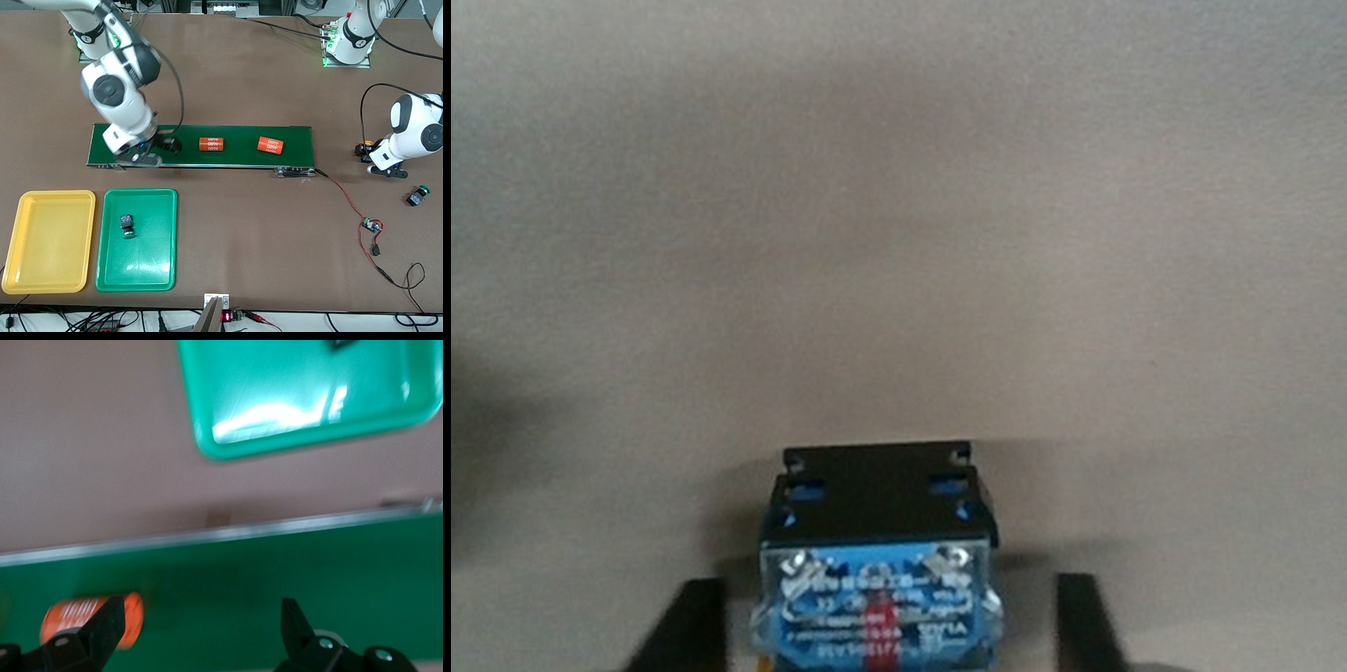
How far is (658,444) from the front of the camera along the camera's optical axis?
149 millimetres

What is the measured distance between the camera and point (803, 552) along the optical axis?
12.8 cm

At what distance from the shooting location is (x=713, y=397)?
14.6 cm

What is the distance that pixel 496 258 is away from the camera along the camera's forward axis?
0.14 meters

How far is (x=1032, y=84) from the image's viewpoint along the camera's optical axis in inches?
4.98

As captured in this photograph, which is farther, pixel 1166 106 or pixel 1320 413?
pixel 1320 413

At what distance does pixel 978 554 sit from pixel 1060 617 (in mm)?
26

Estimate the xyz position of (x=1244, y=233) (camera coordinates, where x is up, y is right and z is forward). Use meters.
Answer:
(0.016, 0.056, 0.136)

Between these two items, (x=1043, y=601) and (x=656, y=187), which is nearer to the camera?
(x=656, y=187)

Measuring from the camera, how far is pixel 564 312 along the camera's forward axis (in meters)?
0.14

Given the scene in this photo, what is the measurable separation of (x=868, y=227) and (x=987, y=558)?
53mm

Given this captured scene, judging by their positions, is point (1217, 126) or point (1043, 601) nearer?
point (1217, 126)

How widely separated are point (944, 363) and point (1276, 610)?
0.274 ft

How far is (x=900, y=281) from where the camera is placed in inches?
5.46

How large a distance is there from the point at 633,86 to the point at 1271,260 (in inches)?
4.05

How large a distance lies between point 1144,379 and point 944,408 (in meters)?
0.03

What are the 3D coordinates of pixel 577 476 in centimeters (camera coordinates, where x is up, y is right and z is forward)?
(-2.4, -5.4, 15.1)

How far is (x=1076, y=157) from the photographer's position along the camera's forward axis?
0.430ft

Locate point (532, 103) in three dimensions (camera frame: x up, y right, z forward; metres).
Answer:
(0.034, -0.053, 0.127)

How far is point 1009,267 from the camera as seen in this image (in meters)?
0.14

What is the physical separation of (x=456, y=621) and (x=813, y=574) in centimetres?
7.6
